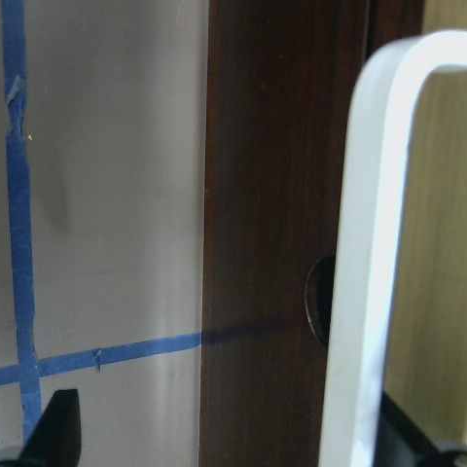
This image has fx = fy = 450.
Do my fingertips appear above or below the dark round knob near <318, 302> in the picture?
Below
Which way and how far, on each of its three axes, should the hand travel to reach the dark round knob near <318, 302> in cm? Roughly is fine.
4 centimeters to the right, 3 centimeters up, 2 centimeters forward
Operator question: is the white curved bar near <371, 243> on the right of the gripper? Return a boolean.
True
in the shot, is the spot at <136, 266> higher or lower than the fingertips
Higher
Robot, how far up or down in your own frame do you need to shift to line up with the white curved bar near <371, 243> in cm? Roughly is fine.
6 centimeters up
